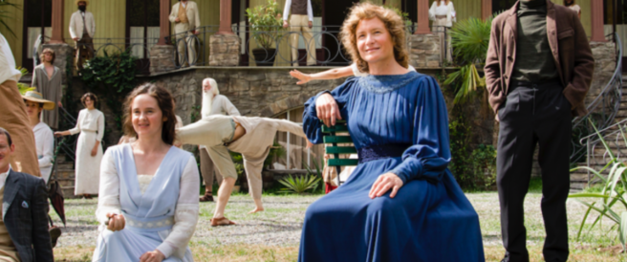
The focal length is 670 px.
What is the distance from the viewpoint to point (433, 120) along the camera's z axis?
2698mm

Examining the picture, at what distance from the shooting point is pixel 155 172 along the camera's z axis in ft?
10.3

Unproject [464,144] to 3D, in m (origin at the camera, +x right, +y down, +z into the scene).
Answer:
(2.68, 0.24, 11.75)

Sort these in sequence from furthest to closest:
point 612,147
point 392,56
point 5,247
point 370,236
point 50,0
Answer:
1. point 50,0
2. point 612,147
3. point 5,247
4. point 392,56
5. point 370,236

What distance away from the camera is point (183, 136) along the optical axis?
478 centimetres

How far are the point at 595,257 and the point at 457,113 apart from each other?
7721 millimetres

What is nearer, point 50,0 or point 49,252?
point 49,252

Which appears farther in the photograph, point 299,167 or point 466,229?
point 299,167

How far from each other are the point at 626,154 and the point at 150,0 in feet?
35.8

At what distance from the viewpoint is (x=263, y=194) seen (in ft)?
37.7

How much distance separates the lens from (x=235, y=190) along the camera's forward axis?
11616 mm

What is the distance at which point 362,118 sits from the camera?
283 centimetres

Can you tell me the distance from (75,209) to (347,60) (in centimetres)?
642

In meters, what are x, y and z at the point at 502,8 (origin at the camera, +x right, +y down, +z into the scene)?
(4.46, -2.90, 15.69)

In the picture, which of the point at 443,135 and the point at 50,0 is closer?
the point at 443,135

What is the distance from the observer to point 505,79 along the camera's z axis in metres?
3.93

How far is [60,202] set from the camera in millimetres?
6230

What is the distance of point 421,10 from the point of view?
1262 centimetres

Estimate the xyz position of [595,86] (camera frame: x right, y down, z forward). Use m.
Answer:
(5.23, -0.82, 12.25)

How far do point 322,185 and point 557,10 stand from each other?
842cm

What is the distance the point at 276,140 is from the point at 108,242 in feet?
32.0

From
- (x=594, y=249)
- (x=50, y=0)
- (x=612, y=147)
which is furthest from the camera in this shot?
(x=50, y=0)

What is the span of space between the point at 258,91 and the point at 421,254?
9944 mm
